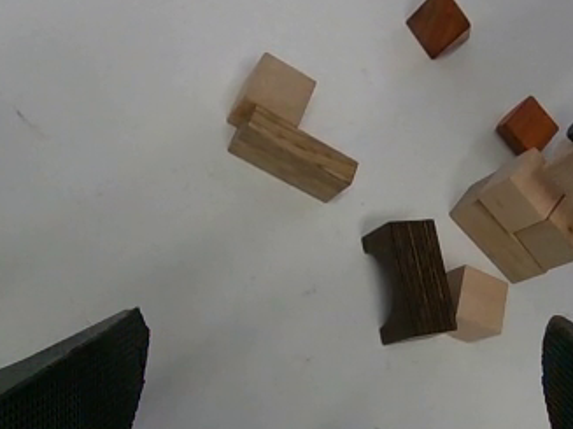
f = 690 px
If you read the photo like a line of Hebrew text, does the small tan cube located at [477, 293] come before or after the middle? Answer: before
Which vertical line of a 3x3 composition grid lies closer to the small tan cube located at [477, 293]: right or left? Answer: right
